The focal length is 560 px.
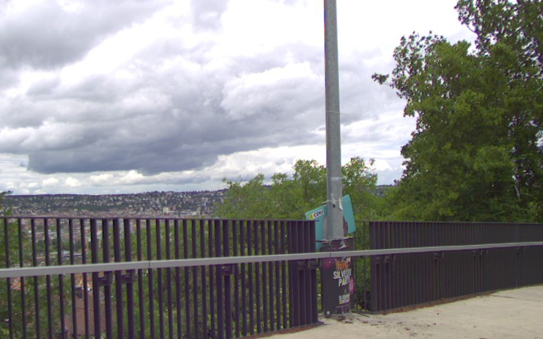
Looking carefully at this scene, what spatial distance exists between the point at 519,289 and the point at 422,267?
11.1 feet

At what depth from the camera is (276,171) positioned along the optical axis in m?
37.6

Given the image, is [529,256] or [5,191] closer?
[5,191]

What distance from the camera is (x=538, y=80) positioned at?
15.1 m

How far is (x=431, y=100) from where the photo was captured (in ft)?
48.6

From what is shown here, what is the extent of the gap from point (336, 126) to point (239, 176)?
1133 inches

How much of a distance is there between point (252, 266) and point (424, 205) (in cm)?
1004

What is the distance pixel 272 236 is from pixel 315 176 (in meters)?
29.3

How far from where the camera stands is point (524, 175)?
54.5 ft

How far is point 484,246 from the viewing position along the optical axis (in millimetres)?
11203

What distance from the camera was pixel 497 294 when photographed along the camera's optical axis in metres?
10.3

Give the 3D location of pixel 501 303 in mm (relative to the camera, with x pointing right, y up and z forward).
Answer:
(3621, -2099, 9411)

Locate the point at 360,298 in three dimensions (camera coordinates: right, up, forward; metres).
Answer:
(1.27, -1.82, 8.30)

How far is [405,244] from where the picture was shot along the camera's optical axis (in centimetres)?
893

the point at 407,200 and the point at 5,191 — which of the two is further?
the point at 407,200

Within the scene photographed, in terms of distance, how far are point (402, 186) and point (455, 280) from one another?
8728 mm

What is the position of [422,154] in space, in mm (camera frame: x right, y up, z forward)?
(4286, 357, 17030)

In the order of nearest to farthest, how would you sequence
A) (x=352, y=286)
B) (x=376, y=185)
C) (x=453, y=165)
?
1. (x=352, y=286)
2. (x=453, y=165)
3. (x=376, y=185)

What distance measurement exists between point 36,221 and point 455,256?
7788 mm

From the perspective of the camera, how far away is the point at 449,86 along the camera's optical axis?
16235mm

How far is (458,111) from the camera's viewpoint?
14227 millimetres

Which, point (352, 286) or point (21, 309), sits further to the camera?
point (21, 309)

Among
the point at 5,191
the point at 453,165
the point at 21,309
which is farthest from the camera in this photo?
the point at 453,165
